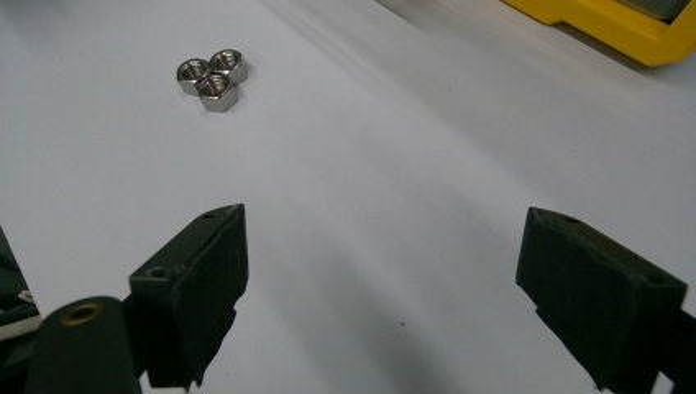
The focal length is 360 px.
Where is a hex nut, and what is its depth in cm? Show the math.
Position in the image: (219, 94)
Endpoints: (203, 101), (231, 84)
Apparent span = √((231 − 203)² + (101 − 84)²) = 33 px
Actual span ≈ 2.0 cm
Distance from the camera = focal length × actual span / apparent span = 360 × 2.0 / 33 = 21.8 cm
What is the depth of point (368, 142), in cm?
20.6
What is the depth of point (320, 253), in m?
0.18
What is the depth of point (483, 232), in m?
0.18
